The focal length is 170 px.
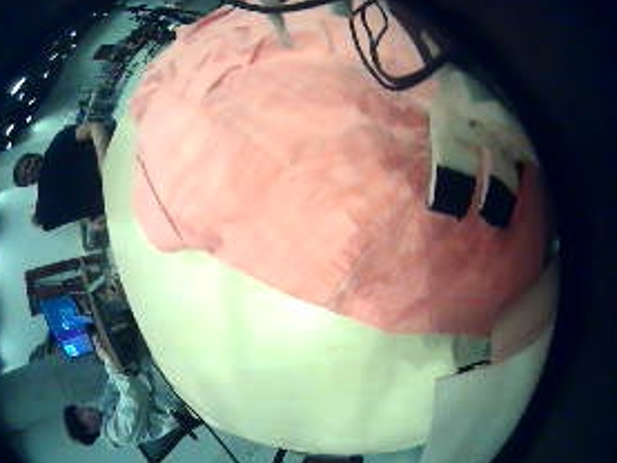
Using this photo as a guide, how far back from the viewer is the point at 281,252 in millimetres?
108

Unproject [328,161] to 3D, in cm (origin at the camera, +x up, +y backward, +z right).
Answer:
(4.1, -10.0, 1.3)

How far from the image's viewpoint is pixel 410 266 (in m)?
0.088

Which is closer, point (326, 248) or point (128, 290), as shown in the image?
point (326, 248)

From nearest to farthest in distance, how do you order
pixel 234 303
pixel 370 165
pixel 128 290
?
pixel 370 165, pixel 234 303, pixel 128 290

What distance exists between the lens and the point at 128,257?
17.6 centimetres

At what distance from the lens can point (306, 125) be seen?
0.101m

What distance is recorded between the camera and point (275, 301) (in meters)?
0.109

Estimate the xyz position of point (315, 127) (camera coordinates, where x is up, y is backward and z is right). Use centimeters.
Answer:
(6.5, -10.0, 0.7)

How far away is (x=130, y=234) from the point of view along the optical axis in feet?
0.554

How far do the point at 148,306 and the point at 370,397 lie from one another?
0.320 metres

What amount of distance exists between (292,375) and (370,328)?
0.077 m

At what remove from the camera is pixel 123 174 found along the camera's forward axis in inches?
6.89

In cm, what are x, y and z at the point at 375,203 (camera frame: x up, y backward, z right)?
(1.6, -9.5, 3.7)

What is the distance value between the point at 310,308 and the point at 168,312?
0.639 ft

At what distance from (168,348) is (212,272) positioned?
0.202 metres

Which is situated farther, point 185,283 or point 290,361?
point 185,283

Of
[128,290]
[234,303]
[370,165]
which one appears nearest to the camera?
[370,165]

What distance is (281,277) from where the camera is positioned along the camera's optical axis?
0.108 meters

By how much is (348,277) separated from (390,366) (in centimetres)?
7.3

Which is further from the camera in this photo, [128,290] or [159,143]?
[128,290]

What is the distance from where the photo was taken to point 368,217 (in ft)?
0.313
